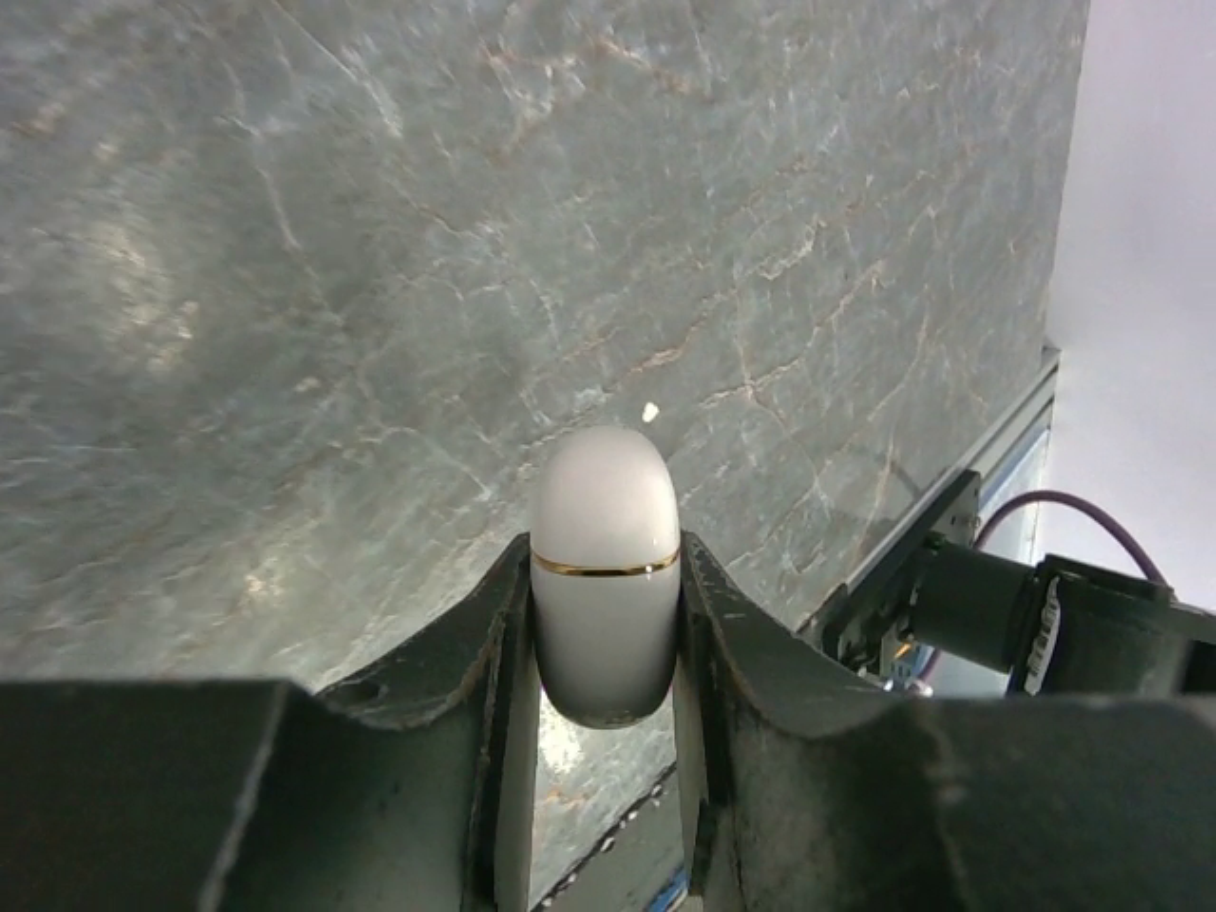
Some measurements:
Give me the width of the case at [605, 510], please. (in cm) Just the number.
2.1
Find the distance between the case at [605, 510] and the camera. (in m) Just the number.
0.104
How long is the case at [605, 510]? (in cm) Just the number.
4.5
